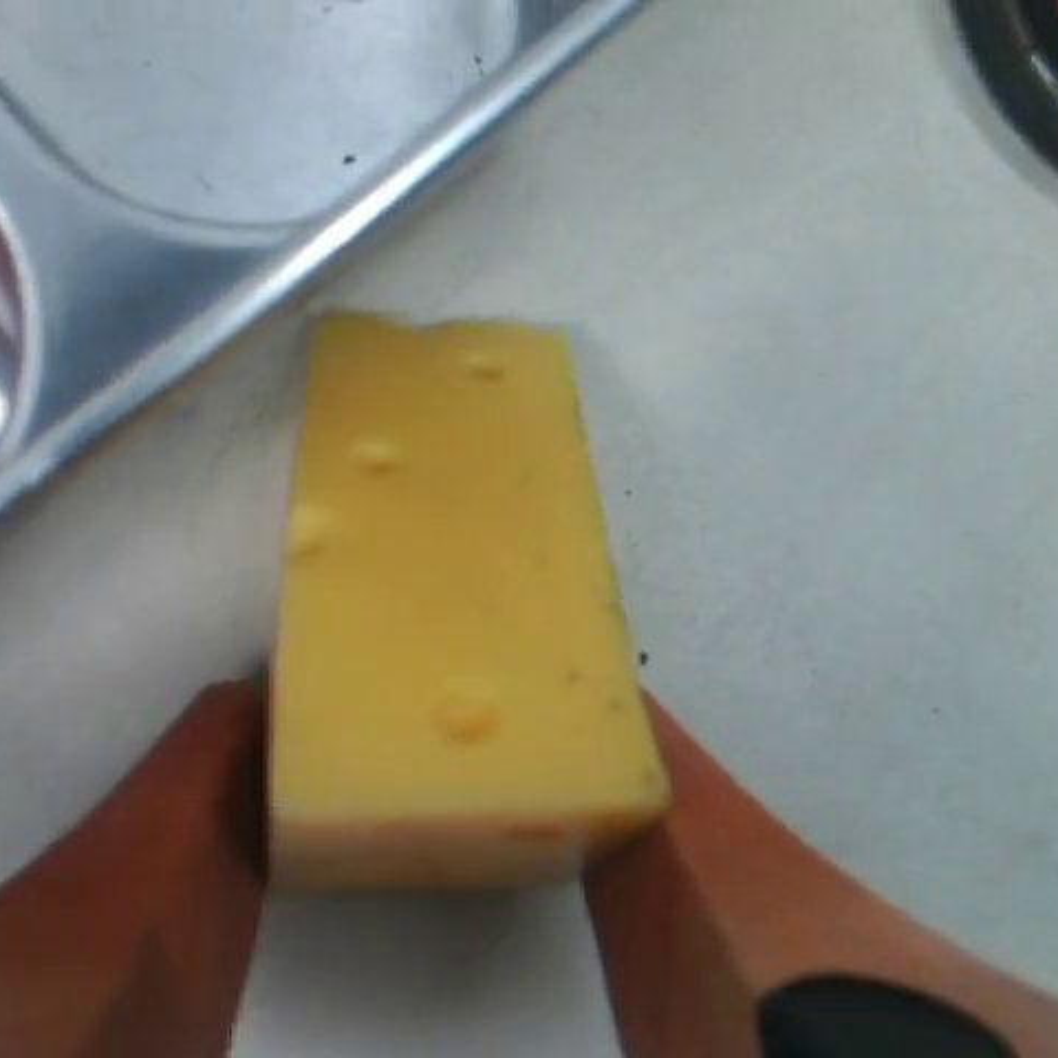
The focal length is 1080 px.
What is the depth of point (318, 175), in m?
0.141
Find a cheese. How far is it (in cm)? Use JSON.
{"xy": [463, 739], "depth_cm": 9.2}
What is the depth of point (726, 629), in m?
0.139
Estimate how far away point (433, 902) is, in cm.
12.8
